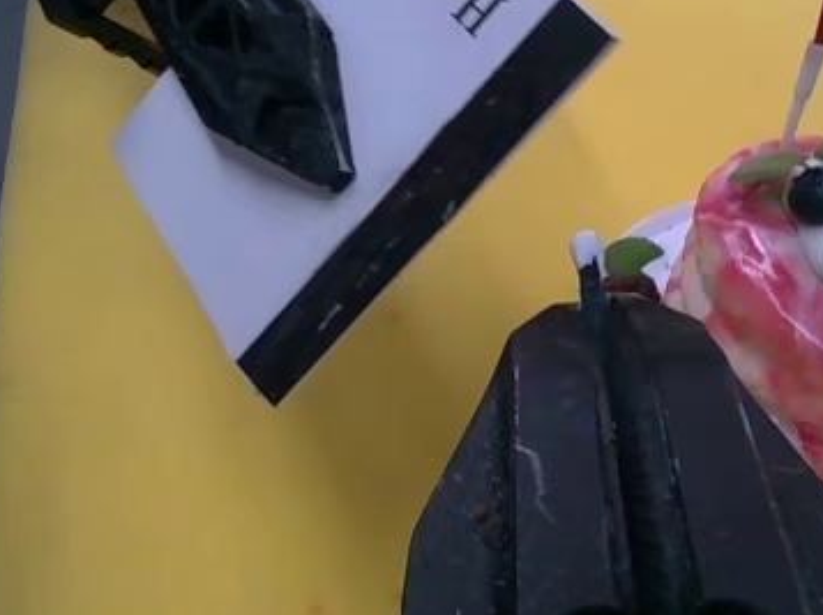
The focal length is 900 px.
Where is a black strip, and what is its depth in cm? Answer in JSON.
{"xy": [559, 51], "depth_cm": 13.1}
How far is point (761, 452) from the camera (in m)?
0.070
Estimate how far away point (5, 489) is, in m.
0.231
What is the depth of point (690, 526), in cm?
6.1
